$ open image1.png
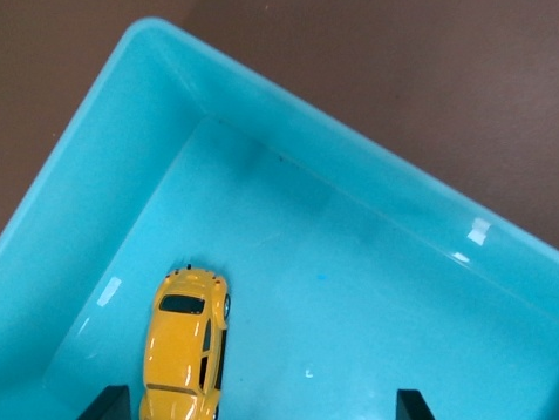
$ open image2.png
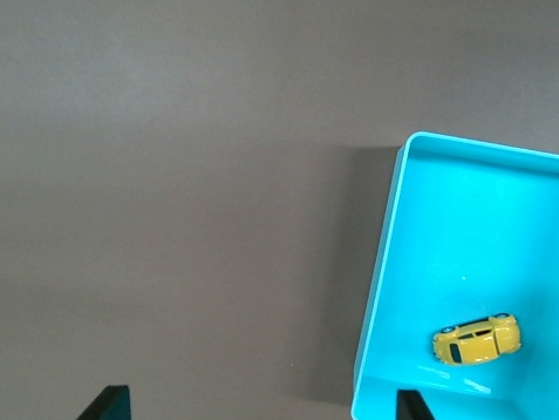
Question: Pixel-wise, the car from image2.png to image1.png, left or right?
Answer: Left.

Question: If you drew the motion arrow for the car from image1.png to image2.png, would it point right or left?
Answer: Right.

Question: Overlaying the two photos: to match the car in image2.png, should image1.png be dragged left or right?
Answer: Right.

